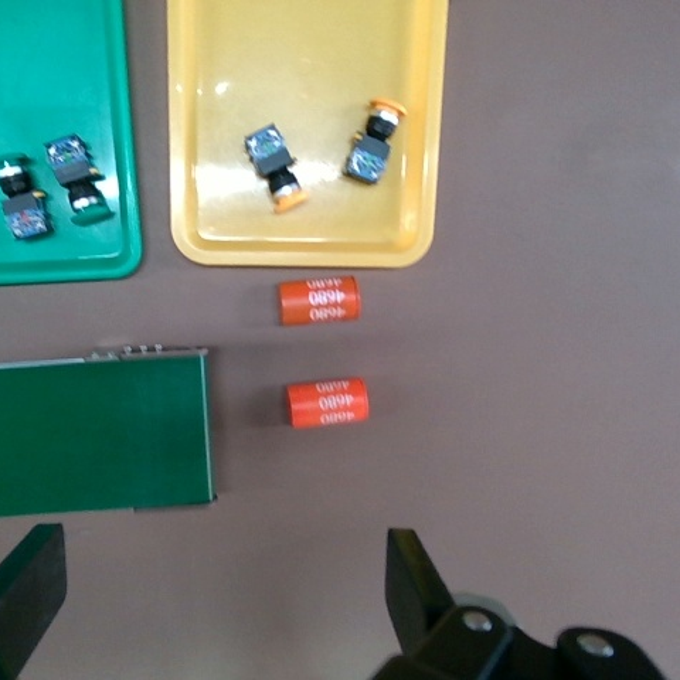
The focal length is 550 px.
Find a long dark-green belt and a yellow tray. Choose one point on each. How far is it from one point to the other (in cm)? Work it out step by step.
Long dark-green belt: at (9, 441), depth: about 52.0 cm
Yellow tray: at (292, 71), depth: about 54.6 cm
Difference across the image: about 45.5 cm
Depth difference = 54.6 - 52.0 = 2.6 cm
Distance = sqrt(difference across the image^2 + depth difference^2) = sqrt(45.5^2 + 2.6^2) = 45.6 cm
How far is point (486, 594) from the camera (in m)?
0.673
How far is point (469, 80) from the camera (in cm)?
56.1
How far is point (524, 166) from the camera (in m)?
0.582
